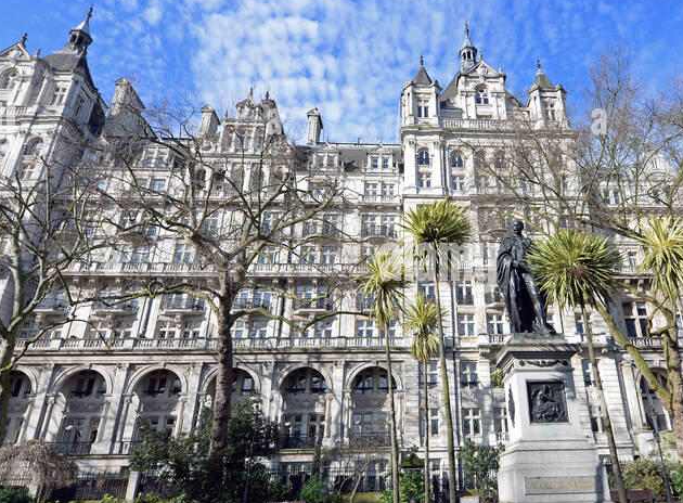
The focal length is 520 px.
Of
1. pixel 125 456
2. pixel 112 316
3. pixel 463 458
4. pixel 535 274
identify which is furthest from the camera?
pixel 112 316

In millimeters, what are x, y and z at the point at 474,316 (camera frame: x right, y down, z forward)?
(9588, 4601, 35401)

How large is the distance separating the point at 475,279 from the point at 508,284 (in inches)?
979

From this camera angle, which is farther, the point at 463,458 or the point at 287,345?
the point at 287,345

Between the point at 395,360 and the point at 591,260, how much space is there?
81.4 ft

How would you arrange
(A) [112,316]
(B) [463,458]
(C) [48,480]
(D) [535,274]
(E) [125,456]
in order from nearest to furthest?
1. (D) [535,274]
2. (C) [48,480]
3. (B) [463,458]
4. (E) [125,456]
5. (A) [112,316]

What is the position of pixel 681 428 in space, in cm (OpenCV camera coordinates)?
(1586, 820, 2107)

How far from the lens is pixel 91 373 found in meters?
39.6

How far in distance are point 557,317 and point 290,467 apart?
2035 cm

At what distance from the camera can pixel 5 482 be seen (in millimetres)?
23193

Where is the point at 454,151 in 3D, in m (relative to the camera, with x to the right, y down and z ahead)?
(9.33, -7.69, 41.29)

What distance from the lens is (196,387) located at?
35896 millimetres

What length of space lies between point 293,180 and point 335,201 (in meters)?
14.8

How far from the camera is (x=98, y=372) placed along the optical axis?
127 ft

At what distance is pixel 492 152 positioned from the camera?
40.2 m

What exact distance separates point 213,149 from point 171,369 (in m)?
18.0

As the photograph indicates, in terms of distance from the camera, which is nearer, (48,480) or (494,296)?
(48,480)

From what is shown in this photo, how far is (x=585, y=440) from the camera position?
9736 mm

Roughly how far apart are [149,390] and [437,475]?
72.0 ft

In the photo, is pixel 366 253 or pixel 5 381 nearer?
pixel 5 381

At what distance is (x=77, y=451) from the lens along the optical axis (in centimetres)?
3581

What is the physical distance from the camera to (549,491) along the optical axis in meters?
9.37

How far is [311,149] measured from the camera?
50.7 metres
